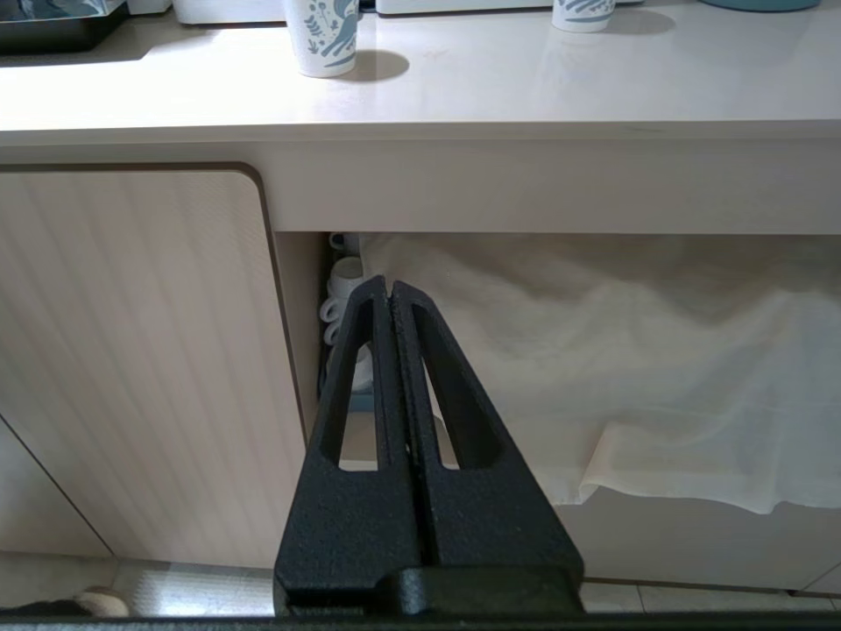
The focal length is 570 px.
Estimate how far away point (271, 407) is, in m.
0.693
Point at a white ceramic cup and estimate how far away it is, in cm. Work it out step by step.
Location: (333, 31)
Edge pixels: (292, 38), (355, 38)
Apparent span = 355 - 292 = 63 px
Real span ≈ 5.3 cm
Distance from the camera = focal length · real span / apparent span = 570 · 5.3 / 63 = 48.0 cm
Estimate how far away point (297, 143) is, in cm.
45.7
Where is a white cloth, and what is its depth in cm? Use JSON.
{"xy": [683, 358], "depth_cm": 71.1}
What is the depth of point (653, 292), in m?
0.697
